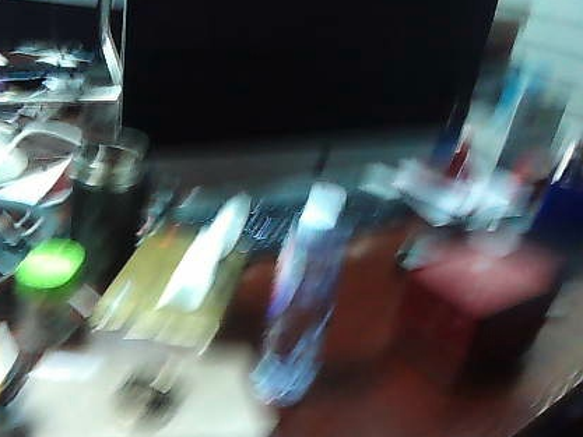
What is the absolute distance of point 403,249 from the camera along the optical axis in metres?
0.944

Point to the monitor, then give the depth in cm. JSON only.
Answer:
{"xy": [304, 7], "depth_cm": 79.8}

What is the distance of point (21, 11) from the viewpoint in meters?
1.097

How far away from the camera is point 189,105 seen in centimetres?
74.9

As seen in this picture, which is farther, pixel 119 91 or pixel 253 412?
pixel 119 91

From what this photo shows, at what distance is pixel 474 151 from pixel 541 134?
0.185m

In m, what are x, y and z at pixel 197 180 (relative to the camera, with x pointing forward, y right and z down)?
(0.804, -0.120, -0.048)

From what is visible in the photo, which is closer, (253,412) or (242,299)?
(253,412)

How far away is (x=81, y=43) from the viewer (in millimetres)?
1185

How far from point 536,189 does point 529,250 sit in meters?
0.234

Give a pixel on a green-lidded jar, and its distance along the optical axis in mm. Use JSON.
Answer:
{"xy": [48, 265], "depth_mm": 579}

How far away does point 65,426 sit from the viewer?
0.393 metres

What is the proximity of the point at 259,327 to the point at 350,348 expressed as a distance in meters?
0.103

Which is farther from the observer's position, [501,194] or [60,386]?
[501,194]

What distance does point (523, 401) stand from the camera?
68.8cm

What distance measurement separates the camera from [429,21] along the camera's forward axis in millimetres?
958

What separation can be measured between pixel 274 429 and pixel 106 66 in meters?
0.885

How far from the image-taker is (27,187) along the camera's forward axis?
0.879 metres

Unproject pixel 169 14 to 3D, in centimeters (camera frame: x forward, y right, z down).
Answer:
(68.6, -13.2, -22.2)
